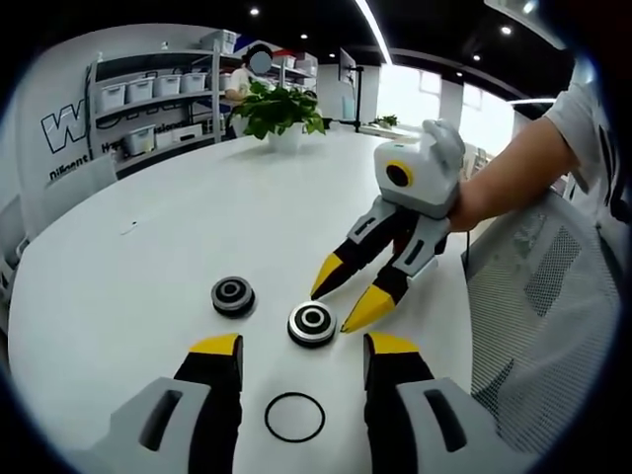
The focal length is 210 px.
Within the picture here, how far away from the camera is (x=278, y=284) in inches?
8.99

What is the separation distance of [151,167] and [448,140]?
1.087m

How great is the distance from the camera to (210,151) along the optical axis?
86.6 cm

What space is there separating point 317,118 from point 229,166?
0.390 metres

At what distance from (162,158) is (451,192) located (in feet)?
9.122

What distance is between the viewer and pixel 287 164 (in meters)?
0.634

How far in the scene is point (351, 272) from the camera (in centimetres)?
20.7

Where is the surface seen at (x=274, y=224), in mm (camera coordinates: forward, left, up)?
(331, 61, 26)

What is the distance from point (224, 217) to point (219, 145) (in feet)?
2.906

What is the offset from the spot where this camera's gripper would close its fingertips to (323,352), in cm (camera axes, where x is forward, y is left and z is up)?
(4.9, -0.6, -3.9)

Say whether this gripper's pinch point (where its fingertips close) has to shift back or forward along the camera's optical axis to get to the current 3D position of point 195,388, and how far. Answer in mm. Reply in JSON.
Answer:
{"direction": "back", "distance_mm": 63}

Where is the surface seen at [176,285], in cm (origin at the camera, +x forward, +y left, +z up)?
(21.1, 16.5, -5.5)

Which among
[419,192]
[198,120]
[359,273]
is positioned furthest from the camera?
[198,120]

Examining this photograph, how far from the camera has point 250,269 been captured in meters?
0.245

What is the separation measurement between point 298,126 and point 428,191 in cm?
74.5

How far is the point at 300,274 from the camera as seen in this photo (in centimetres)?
24.4

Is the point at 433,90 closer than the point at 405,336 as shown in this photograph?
No

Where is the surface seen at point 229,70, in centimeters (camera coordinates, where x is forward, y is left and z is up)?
(211.4, 120.6, 248.7)

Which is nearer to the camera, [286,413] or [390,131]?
[286,413]

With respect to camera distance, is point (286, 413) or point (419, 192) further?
point (419, 192)

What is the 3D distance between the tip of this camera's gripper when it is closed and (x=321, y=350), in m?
0.064

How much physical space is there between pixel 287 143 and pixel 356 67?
1.659m

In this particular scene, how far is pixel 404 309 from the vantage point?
0.669ft

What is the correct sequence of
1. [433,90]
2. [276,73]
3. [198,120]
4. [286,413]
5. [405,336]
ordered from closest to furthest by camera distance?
[286,413] → [405,336] → [198,120] → [276,73] → [433,90]

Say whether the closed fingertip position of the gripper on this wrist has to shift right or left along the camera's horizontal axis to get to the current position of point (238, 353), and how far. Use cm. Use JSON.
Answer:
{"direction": "left", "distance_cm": 4.0}

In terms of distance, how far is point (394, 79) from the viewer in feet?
12.614

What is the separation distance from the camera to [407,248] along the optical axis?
0.549 ft
